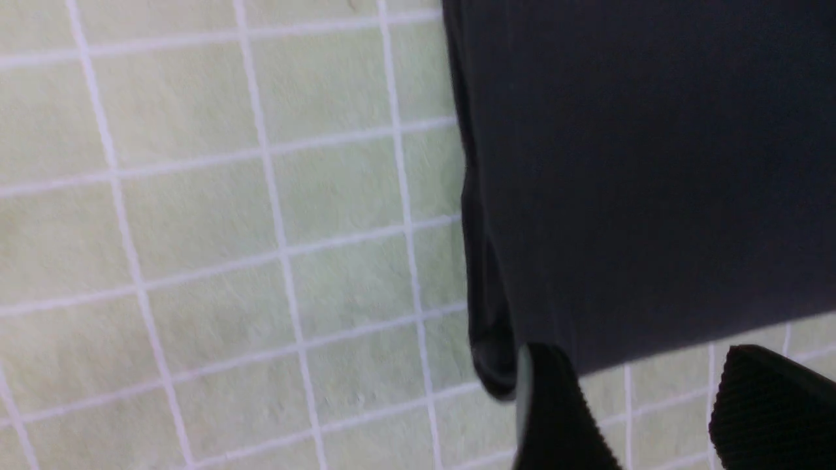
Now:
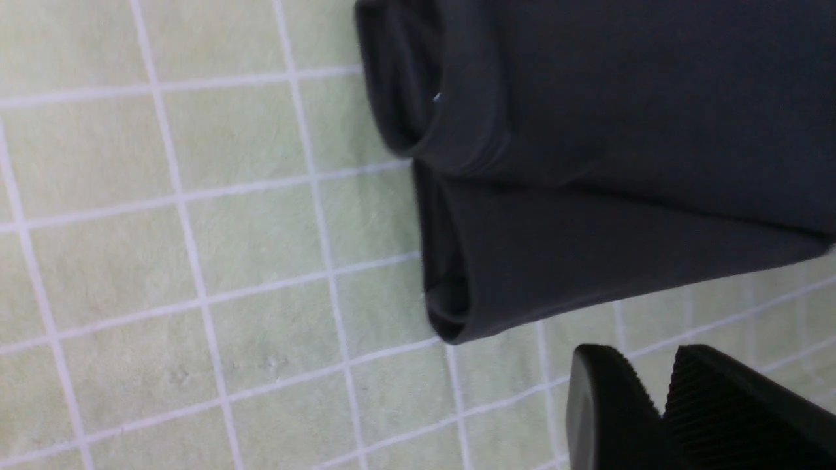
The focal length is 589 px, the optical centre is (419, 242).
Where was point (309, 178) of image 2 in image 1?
[405, 228]
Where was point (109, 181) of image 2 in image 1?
[217, 239]
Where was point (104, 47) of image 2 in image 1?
[213, 111]
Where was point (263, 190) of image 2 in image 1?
[359, 242]
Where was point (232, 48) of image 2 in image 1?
[335, 103]
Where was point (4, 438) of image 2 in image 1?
[126, 466]
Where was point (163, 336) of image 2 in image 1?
[264, 377]
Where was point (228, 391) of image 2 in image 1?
[320, 423]
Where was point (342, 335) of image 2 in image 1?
[427, 373]
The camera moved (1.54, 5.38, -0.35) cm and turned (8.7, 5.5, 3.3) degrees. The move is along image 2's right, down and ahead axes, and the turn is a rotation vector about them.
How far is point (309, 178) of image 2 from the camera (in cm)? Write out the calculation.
In image 1: (405, 228)
Lens distortion: small
With the camera's turn undone = (405, 228) rotated by (-8.7, -5.5, -3.3) degrees = (350, 321)
Parallax in y = 321 - 178 = 143 px
Pixels from centre = 321 - 242 = 79 px
Depth = (focal length · move down - pixels from centre · move ahead) / parallax = (589 · 5.38 - 79 · (-0.35)) / 143 = (3168.82 - (-27.65)) / 143 = 3196.47 / 143 = 22.4 cm
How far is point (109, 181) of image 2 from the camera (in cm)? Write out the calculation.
In image 1: (217, 239)
Lens distortion: small
With the camera's turn undone = (217, 239) rotated by (-8.7, -5.5, -3.3) degrees = (151, 345)
Parallax in y = 345 - 181 = 164 px
Pixels from centre = 345 - 242 = 103 px
Depth = (focal length · move down - pixels from centre · move ahead) / parallax = (589 · 5.38 - 103 · (-0.35)) / 164 = (3168.82 - (-36.05)) / 164 = 3204.87 / 164 = 19.5 cm
